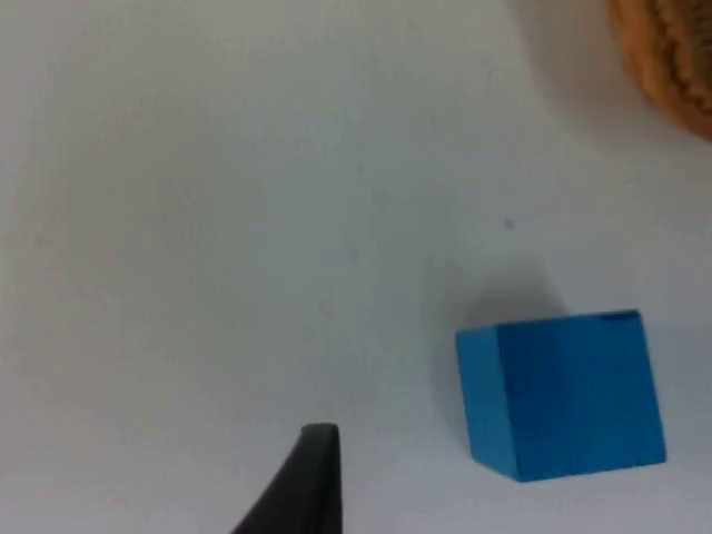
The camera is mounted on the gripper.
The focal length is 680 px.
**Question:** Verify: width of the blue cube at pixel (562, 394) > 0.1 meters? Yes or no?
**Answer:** no

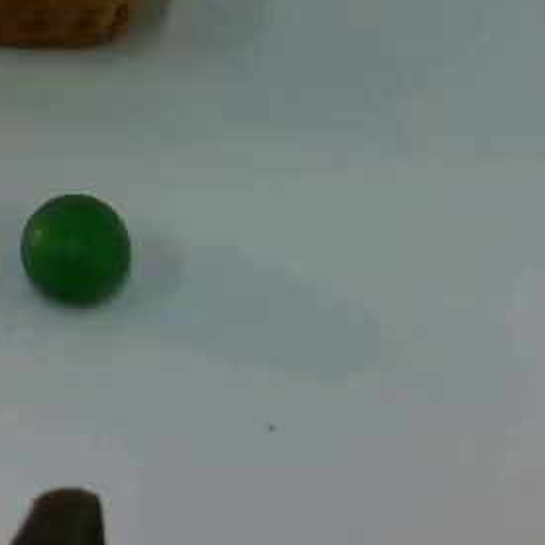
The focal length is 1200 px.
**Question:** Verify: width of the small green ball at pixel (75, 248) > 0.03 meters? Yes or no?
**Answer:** yes

